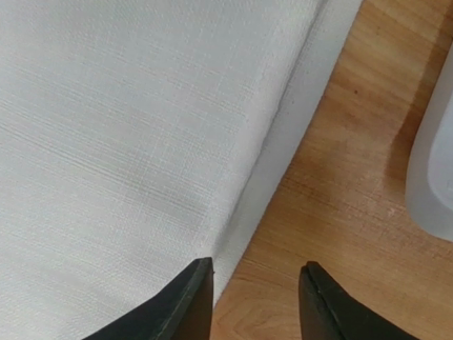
Question: Is the cloth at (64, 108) inside 5.7 cm of the manipulator's finger tips? Answer yes or no.
Answer: No

